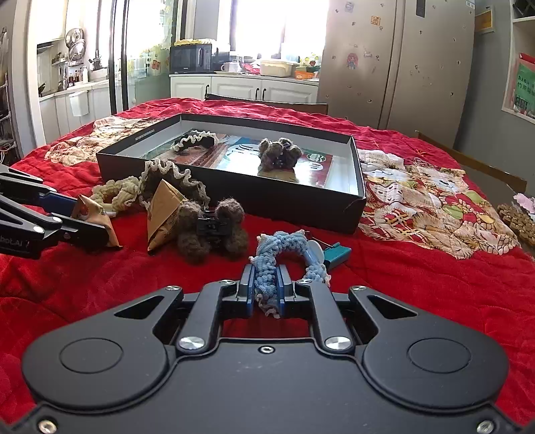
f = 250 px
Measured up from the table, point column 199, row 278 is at 0.000 metres.
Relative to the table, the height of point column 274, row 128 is 0.025 metres.
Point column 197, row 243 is 0.015 metres above the table.
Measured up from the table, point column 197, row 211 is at 0.034 metres.
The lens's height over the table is 0.141 metres.
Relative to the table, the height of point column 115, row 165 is 0.023 metres.
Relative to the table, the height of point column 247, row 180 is 0.034 metres.
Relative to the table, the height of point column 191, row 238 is 0.017 metres.
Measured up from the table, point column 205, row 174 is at 0.032 metres.
